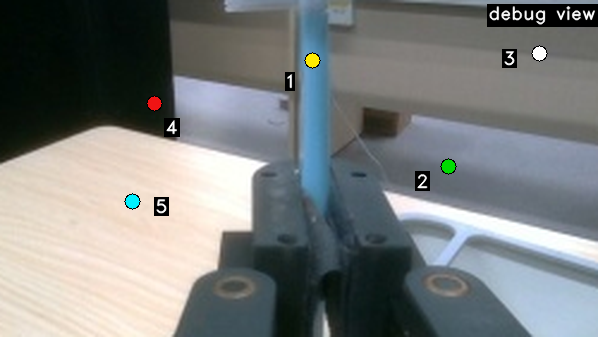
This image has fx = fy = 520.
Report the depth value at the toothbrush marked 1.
0.09 m
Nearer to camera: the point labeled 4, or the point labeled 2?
the point labeled 4
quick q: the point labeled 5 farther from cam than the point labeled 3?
no
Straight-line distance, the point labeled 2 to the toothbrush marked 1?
2.08 m
